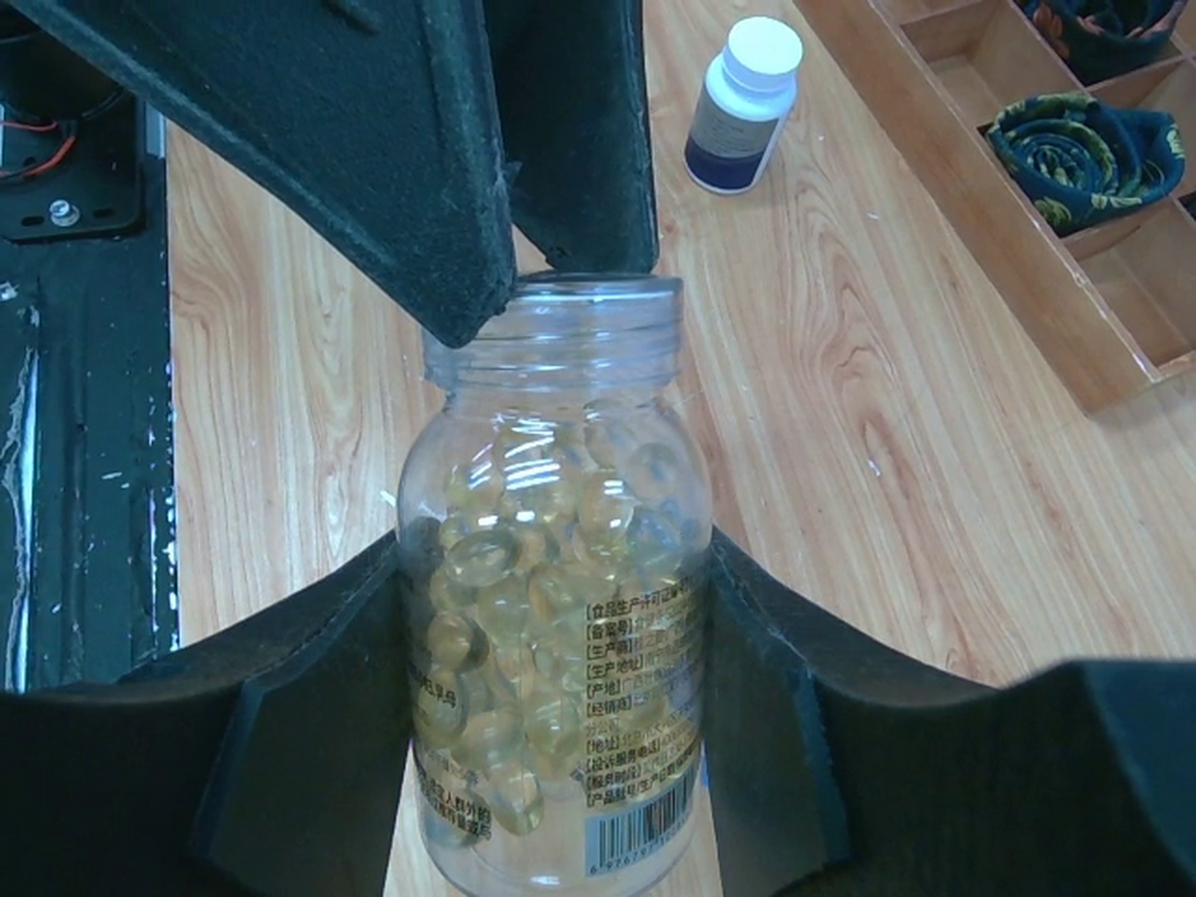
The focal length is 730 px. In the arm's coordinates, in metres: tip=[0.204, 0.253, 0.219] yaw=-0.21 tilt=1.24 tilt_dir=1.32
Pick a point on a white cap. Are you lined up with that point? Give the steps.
White cap: at (761, 55)
Spot straight below the gripper: (560, 539)
Offset right in the image ~ 0.104 m
Offset up in the image ~ 0.280 m
Image right, in the arm's axes = (cos(yaw), sin(yaw)) = (cos(-0.21), sin(-0.21)) = (0.978, -0.208)
Image up, in the arm's axes = (-sin(yaw), cos(yaw)) = (0.208, 0.978)
Move = offset right * image right + offset up * image up = 0.104 * (0.978, -0.208) + 0.280 * (0.208, 0.978) = (0.160, 0.252) m
Goal = tip + move = (0.204, 0.253) + (0.160, 0.252) = (0.364, 0.505) m
Length of the move = sqrt(0.160**2 + 0.252**2) = 0.299 m
Lined up (within 0.02 m)? 0.299 >= 0.02, so no
